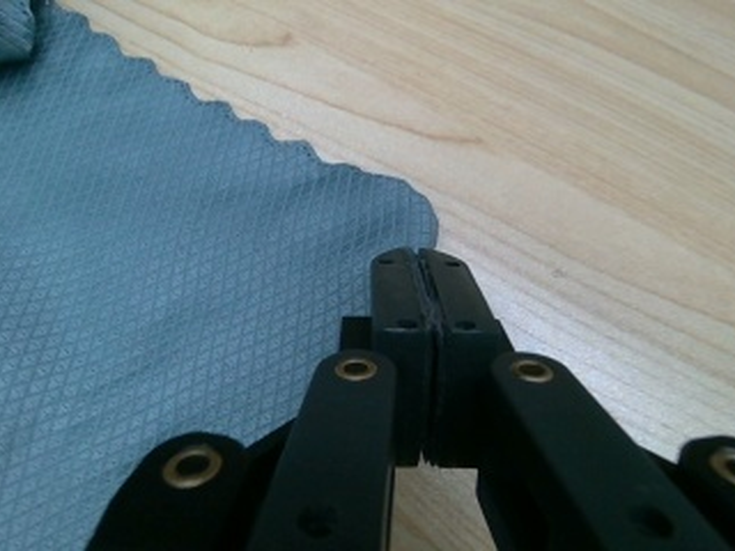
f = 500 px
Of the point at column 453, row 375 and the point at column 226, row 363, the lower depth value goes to the point at column 453, row 375.
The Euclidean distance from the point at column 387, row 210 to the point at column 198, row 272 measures 0.04 meters.
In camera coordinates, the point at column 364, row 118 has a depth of 0.14 meters.
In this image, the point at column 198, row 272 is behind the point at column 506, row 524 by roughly 0.03 meters.
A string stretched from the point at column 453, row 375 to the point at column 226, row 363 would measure 0.04 meters.
